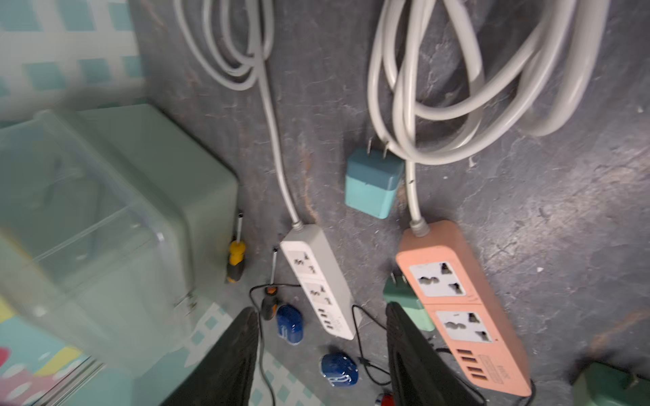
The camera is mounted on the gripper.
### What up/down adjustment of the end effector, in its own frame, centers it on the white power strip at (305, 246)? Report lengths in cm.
Move the gripper 8.0 cm down.

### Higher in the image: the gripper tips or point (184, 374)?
The gripper tips are higher in the image.

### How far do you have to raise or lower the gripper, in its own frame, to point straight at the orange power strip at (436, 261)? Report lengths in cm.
The gripper should go 3.6 cm down.

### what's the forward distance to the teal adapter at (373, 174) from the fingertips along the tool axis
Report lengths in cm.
Roughly 10.7 cm.

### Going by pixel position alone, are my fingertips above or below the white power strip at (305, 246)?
The fingertips appear below the white power strip at (305, 246) in the shot.

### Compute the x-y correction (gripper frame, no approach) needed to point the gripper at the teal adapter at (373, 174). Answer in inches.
Go 1.6 in to the right and 0.9 in up.

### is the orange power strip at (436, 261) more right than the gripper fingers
Yep.

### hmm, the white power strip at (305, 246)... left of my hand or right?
left

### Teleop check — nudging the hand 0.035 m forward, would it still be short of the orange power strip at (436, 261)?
Yep.

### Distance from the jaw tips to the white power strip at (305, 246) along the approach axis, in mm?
It's 153 mm.

